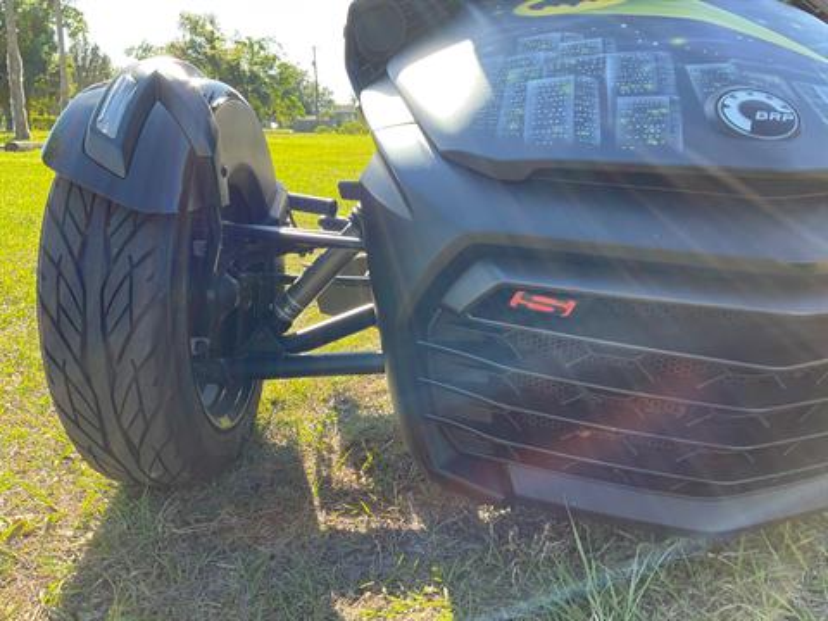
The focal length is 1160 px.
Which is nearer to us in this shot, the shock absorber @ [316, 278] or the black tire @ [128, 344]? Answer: black tire
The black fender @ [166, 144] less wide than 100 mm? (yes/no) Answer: no
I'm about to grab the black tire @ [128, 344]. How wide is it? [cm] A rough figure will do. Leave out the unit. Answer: 18
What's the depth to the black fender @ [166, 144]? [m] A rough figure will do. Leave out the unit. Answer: 1.43
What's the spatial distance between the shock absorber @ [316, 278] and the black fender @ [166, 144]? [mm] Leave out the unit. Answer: 357
